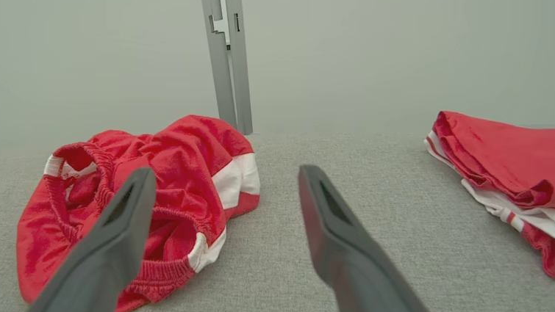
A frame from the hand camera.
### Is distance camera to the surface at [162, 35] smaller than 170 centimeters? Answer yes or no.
yes

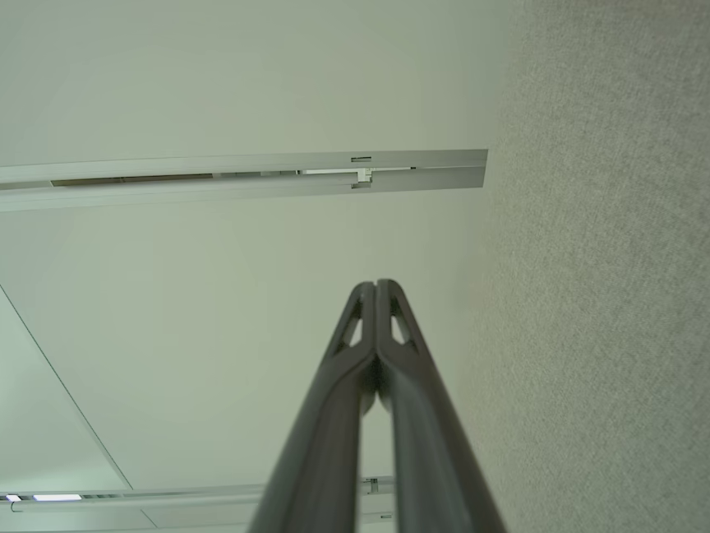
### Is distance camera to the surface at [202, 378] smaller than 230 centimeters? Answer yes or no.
yes

